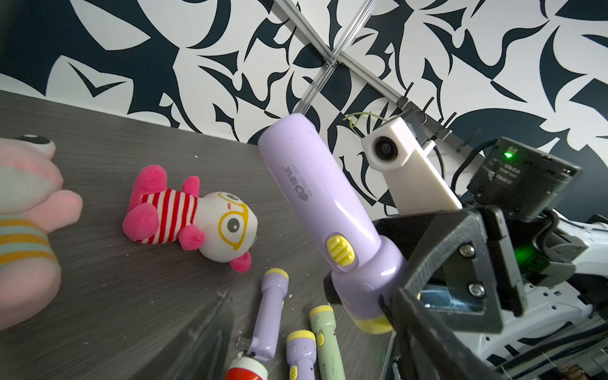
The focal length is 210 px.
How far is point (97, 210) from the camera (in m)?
0.30
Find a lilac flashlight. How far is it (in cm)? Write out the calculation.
Position in the image: (262, 349)
Opposite edges: (257, 313), (280, 318)
Size in the image = √((280 - 257)² + (318 - 313)²) = 24 px
Real size ≈ 3.5 cm
Depth = focal length × real size / size in the image = 210 × 3.5 / 24 = 30.6 cm
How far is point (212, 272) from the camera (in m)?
0.35
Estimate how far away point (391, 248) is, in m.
0.12
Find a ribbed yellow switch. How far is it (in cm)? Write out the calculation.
Position in the image: (340, 250)
Opposite edges: (332, 236), (348, 264)
Size in the image = √((348 - 332)² + (264 - 236)²) = 32 px
Real size ≈ 1.6 cm
Depth = focal length × real size / size in the image = 210 × 1.6 / 32 = 10.5 cm
